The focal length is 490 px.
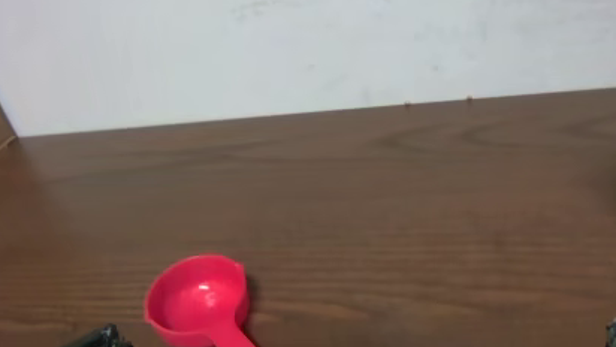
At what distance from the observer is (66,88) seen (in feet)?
2.212

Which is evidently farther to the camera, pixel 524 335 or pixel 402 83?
pixel 402 83

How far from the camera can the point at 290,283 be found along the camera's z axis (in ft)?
1.187

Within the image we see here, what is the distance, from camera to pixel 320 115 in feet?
2.050

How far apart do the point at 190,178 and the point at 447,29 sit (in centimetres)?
33.3

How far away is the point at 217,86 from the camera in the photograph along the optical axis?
0.637m

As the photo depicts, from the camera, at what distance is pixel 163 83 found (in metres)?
0.647

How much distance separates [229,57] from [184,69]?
0.061m

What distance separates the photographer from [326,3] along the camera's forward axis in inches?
22.11

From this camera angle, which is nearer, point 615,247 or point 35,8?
point 615,247

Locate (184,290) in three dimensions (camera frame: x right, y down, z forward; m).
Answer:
(-0.085, 0.082, 0.351)

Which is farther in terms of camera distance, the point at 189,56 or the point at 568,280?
the point at 189,56

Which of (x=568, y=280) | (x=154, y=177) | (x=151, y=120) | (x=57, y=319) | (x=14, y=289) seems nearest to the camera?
(x=568, y=280)

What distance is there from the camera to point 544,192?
1.307ft

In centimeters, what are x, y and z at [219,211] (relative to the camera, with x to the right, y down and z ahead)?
(-8.1, 3.6, 46.7)

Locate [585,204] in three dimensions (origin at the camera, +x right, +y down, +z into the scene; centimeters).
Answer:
(22.8, 2.5, 37.3)

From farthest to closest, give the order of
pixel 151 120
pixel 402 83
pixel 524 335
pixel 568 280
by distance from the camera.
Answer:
pixel 151 120 → pixel 402 83 → pixel 568 280 → pixel 524 335

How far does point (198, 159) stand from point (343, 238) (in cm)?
24.5

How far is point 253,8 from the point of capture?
0.580m

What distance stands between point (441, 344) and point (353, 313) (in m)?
0.064

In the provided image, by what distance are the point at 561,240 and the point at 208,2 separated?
1.509 feet

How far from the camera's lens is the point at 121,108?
0.677 meters

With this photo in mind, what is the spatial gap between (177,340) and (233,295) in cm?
5.0
